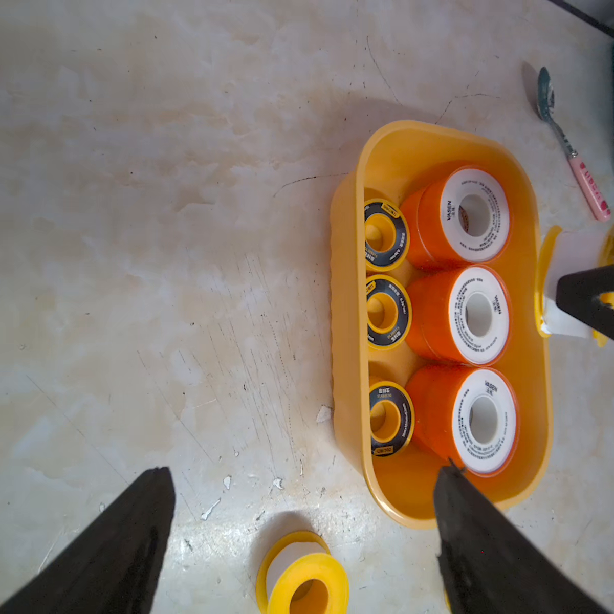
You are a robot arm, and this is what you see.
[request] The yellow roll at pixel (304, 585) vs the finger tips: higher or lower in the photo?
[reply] lower
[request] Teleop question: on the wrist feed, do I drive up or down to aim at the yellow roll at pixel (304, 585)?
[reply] down
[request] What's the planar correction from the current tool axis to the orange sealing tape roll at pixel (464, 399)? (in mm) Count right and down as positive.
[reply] +118, +81
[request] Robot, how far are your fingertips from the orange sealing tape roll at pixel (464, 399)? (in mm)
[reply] 187
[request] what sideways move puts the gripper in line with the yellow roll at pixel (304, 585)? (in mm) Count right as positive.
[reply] +6
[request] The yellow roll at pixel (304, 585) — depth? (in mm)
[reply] 229
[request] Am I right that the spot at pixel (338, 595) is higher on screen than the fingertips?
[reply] no
